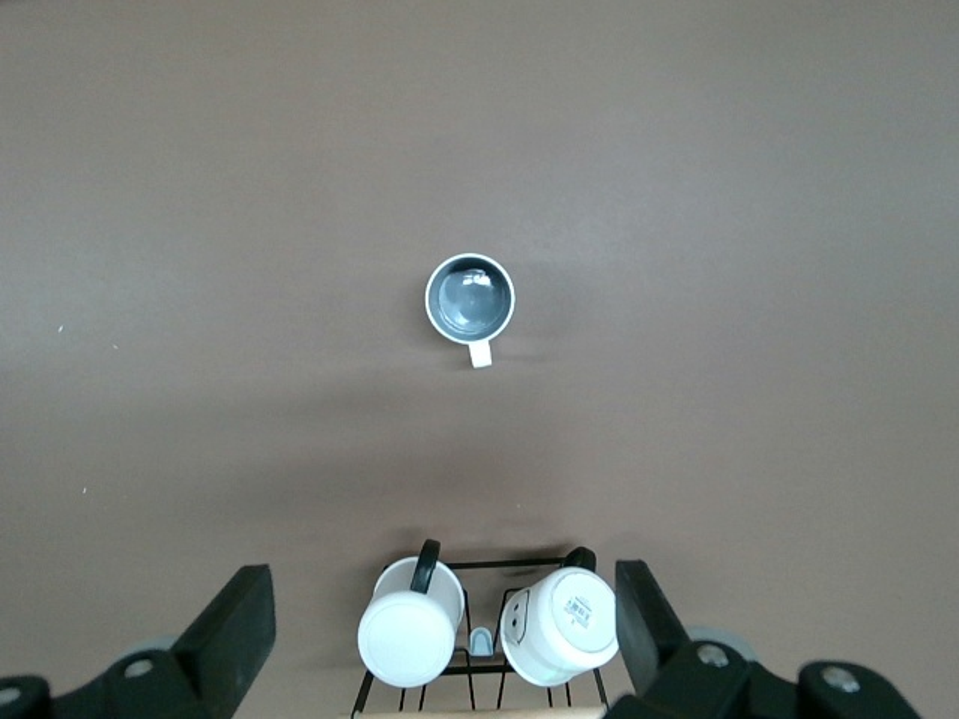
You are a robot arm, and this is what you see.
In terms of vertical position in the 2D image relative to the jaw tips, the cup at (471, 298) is further up.
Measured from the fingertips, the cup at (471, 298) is 448mm away.
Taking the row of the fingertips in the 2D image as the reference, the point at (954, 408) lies above it.
